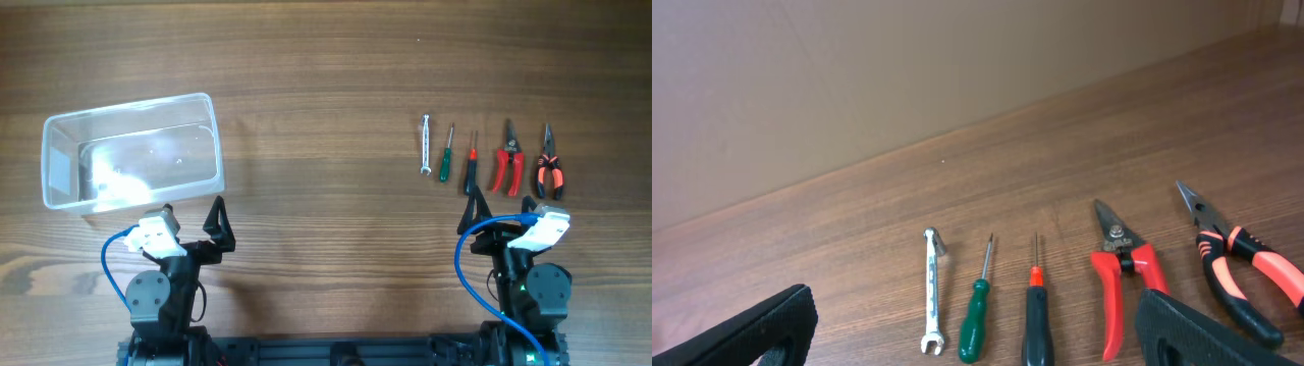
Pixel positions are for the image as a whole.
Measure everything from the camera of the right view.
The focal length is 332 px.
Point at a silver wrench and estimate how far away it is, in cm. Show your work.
Position in the image: (931, 290)
Opposite edges: (933, 228), (933, 343)
Size in the image = 343 - 228 = 115 px
Physical size ≈ 11.4 cm
Distance = focal length · physical size / size in the image = 332 · 11.4 / 115 = 32.9 cm
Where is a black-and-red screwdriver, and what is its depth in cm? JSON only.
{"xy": [1034, 315], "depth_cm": 25.4}
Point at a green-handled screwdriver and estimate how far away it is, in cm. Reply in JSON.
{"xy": [978, 305], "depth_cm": 28.0}
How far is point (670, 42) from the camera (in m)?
0.504
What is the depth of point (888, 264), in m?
0.380
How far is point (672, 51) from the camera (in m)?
0.512
